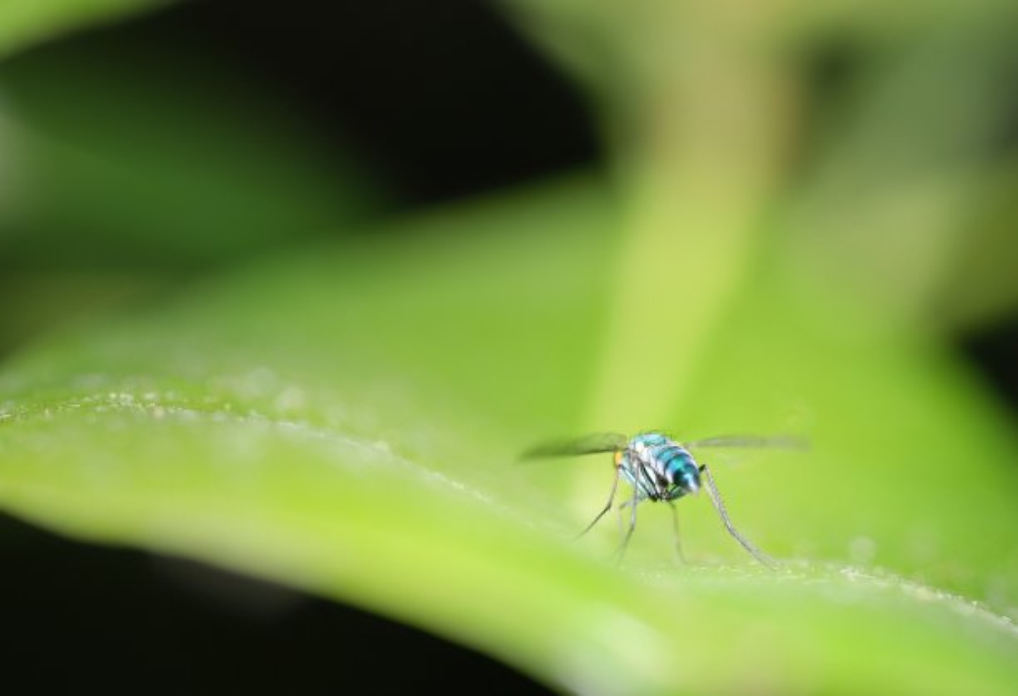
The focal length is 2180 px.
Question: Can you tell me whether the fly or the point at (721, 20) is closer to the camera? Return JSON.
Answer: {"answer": "fly"}

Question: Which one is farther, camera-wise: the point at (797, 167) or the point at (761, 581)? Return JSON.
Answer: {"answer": "point at (797, 167)"}

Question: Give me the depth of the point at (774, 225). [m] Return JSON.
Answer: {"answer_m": 0.130}

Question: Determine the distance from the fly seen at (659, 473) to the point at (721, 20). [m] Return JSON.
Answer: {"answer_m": 0.045}

